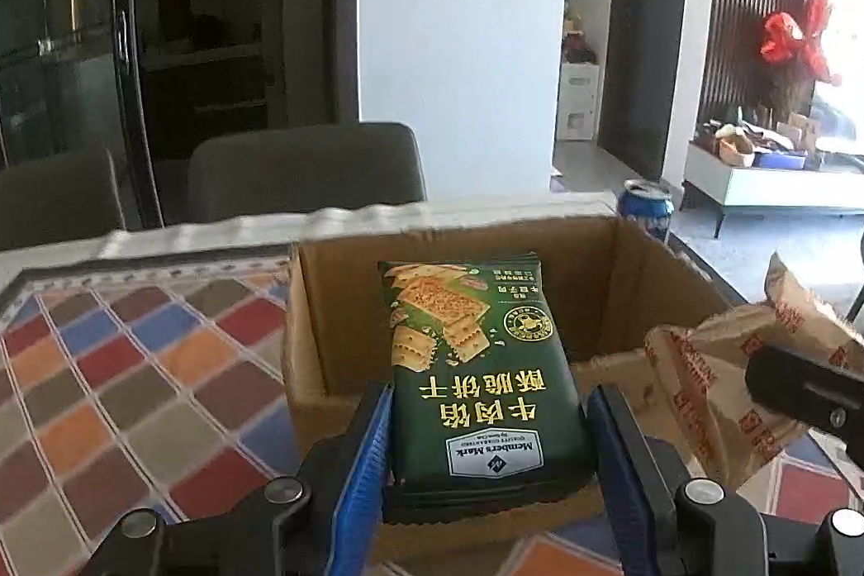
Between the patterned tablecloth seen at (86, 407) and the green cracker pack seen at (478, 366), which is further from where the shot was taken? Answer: Farther: the patterned tablecloth
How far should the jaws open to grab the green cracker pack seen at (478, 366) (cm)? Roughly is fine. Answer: Something like 4 centimeters.
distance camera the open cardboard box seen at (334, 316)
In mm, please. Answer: Its depth is about 331 millimeters.
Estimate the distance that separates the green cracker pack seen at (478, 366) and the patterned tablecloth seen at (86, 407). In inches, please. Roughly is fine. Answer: 17 inches or so.
